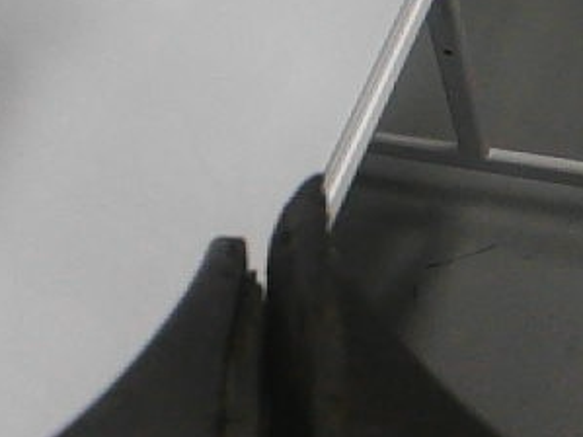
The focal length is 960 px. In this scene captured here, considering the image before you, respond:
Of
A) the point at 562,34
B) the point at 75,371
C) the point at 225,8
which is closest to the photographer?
the point at 75,371

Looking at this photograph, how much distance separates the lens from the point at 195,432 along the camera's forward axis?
72 millimetres

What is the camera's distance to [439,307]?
126.7 cm

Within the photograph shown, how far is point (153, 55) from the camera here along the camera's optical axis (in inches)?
15.99

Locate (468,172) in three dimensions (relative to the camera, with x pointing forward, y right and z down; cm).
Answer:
(137.5, 25.2, -6.6)

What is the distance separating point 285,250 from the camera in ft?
0.356

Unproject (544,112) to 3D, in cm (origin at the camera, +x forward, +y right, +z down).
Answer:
(139.7, 36.8, -15.4)

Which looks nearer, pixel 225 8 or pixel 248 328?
pixel 248 328

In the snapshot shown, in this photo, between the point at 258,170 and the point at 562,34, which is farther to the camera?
the point at 562,34

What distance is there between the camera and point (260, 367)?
0.297ft

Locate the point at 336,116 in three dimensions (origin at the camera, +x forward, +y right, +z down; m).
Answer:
(0.452, 0.021, -0.048)

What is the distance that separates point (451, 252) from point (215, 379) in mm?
1248

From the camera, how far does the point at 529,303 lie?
1234 mm

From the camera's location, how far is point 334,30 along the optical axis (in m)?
0.457

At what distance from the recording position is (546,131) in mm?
1378

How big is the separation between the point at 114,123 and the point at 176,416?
0.329 metres

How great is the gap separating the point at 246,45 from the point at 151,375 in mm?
358

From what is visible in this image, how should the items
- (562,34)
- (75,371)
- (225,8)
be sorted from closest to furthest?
1. (75,371)
2. (225,8)
3. (562,34)

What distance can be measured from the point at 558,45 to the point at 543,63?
42 millimetres

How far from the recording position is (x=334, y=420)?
7.5 centimetres

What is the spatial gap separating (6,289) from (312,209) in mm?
258

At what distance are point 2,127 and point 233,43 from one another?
10.8cm

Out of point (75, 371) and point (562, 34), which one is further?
point (562, 34)
